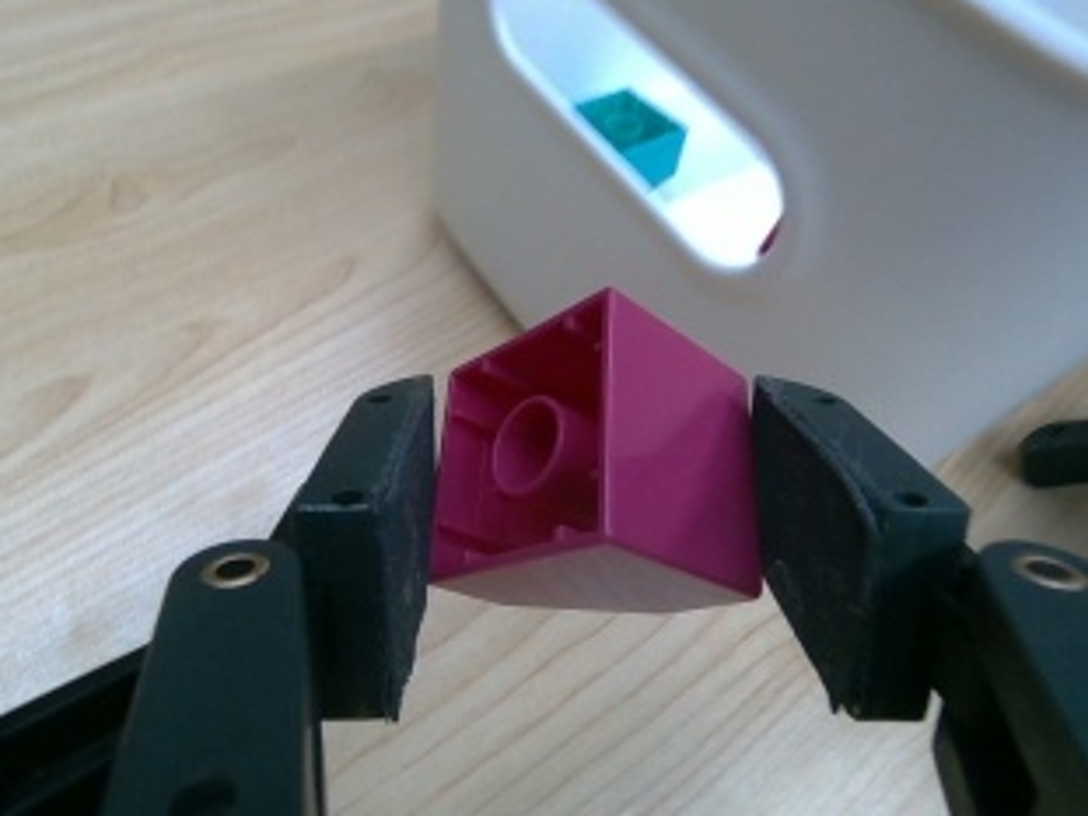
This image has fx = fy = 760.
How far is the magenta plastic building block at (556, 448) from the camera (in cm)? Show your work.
True size: about 3.8 cm
Opposite edges: (443, 443), (751, 457)
Size in the image = sqrt((751 - 443)^2 + (457 - 443)^2) = 308 px
Distance from the camera = focal length * true size / size in the image = 760 * 3.8 / 308 = 9.4 cm
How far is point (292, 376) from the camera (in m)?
0.21
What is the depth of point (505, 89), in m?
0.17
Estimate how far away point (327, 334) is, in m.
0.22
